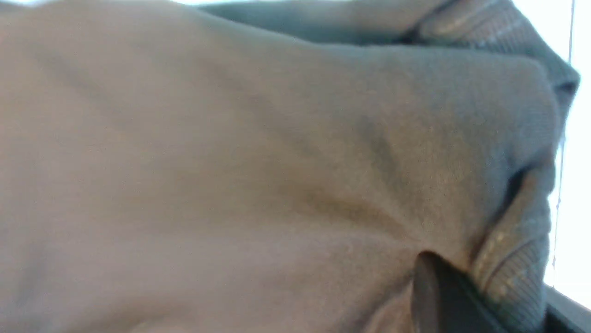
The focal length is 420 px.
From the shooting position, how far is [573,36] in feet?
0.745
